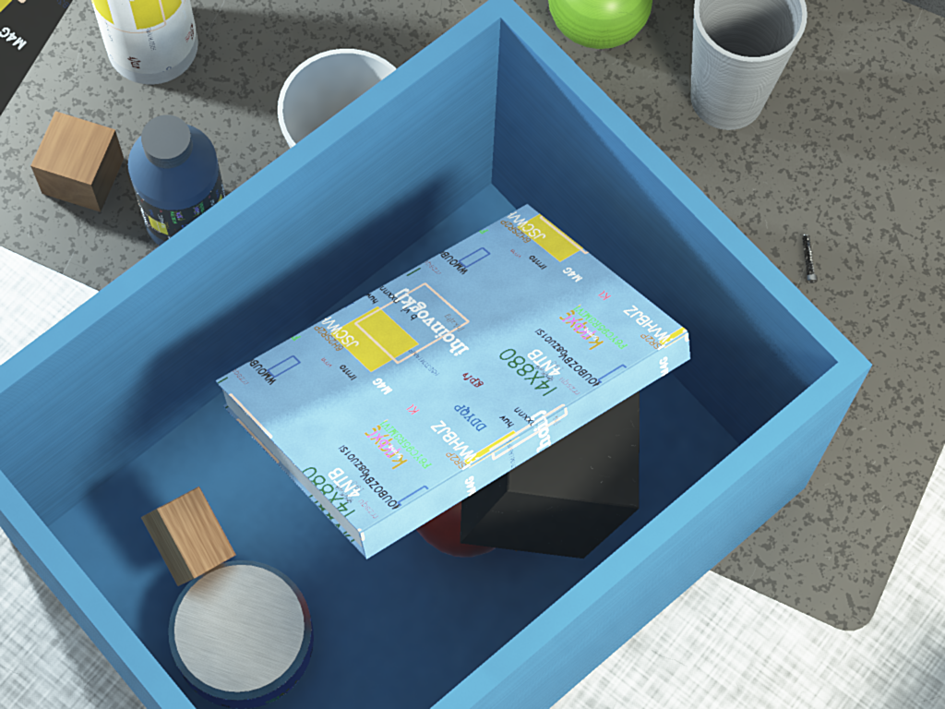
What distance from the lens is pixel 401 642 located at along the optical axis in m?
1.29

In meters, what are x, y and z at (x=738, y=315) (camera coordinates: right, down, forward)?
(0.151, -0.022, 1.196)

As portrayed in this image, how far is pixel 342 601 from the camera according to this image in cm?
129.5

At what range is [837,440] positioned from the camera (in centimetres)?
134.1

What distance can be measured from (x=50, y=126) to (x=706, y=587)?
1.684 feet

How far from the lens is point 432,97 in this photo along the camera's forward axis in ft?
3.99

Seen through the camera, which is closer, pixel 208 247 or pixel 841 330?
pixel 208 247

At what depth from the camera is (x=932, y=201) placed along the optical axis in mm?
1402

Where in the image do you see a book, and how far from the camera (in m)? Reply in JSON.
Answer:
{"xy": [450, 377], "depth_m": 1.139}

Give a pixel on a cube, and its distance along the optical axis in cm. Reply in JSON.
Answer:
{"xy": [77, 161], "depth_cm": 135.6}

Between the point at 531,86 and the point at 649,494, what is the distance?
27.3cm

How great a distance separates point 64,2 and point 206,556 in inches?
45.29

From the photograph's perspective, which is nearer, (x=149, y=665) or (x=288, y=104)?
(x=149, y=665)

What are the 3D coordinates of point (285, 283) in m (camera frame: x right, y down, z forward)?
(-0.113, -0.043, 1.277)

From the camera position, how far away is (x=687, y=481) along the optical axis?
4.351 ft

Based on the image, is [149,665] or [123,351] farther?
[123,351]

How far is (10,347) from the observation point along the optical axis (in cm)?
135.6

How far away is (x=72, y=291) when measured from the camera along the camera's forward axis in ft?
4.50

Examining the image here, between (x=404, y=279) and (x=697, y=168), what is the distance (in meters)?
0.29
